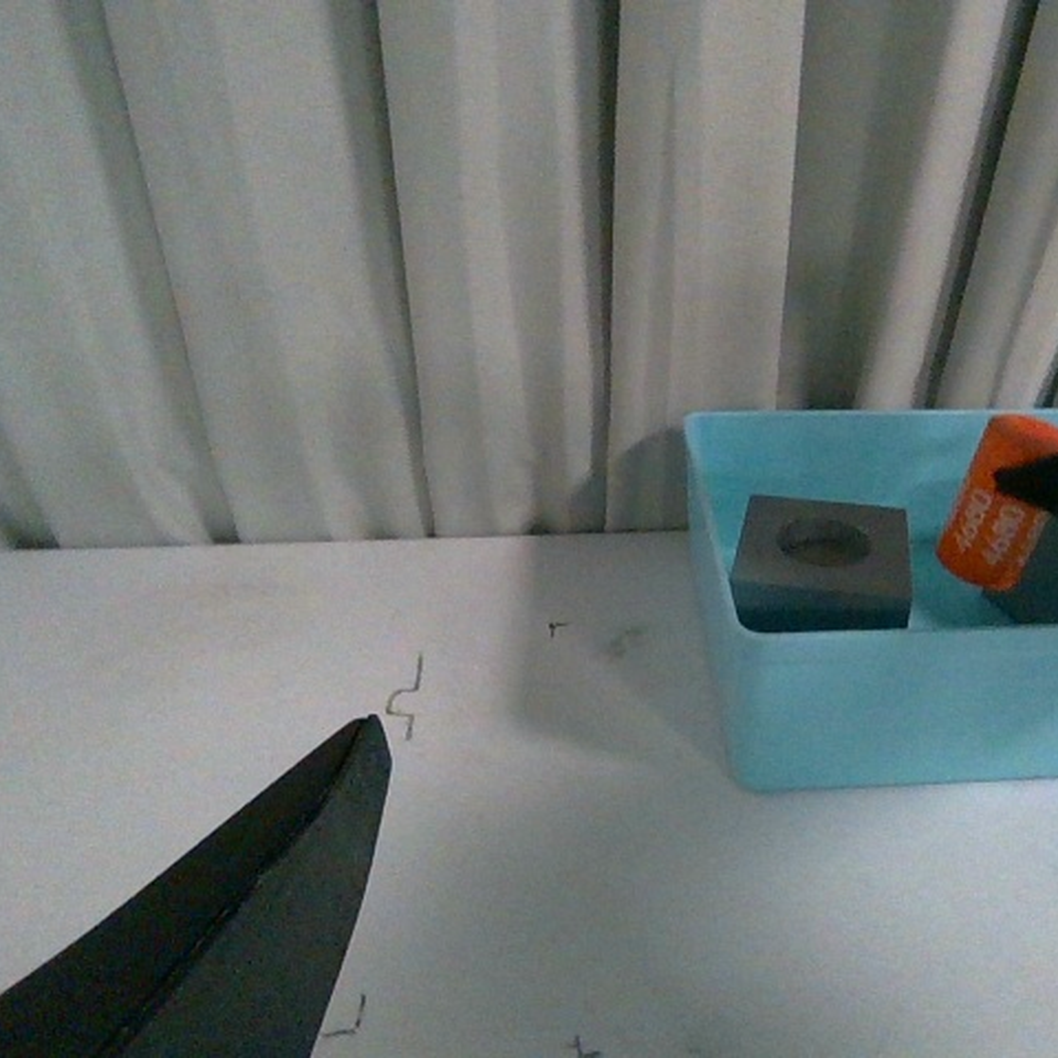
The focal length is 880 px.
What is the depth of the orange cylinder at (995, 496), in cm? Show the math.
Actual span ~ 4.5 cm
Opposite edges: (964, 484), (1046, 517)
Span in pixels = sqrt((1046 - 964)**2 + (517 - 484)**2) = 88 px
Distance from the camera = focal length * actual span / span in pixels = 880 * 4.5 / 88 = 45.0 cm
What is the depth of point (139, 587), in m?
0.581
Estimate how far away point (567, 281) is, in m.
0.532
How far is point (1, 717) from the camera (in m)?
0.478
